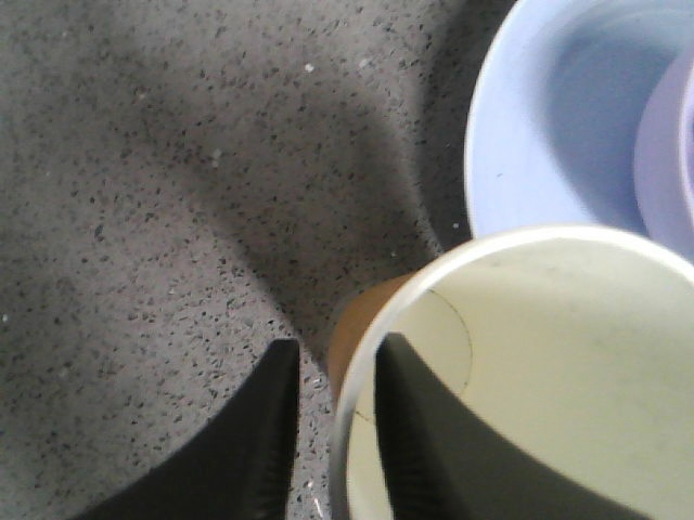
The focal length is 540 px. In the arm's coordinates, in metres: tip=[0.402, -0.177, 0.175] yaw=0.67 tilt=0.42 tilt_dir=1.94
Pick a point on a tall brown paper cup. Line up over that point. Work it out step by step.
Tall brown paper cup: pixel (521, 369)
Where the gripper would land: (337, 372)
Error right in the picture ≈ 0.067 m
Error up in the picture ≈ -0.011 m
Picture right, in the arm's axes = (cos(yaw), sin(yaw)) = (cos(0.67), sin(0.67)) = (0.784, 0.621)
Picture up, in the arm's axes = (-sin(yaw), cos(yaw)) = (-0.621, 0.784)
Move = error right × picture right + error up × picture up = 0.067 × (0.784, 0.621) + (-0.011) × (-0.621, 0.784) = (0.059, 0.033) m
Goal = tip + move = (0.402, -0.177) + (0.059, 0.033) = (0.461, -0.144) m
Length of the move = √(0.059² + 0.033²) = 0.068 m
Lined up before moving (within 0.02 m)? 0.068 ≥ 0.02, so no
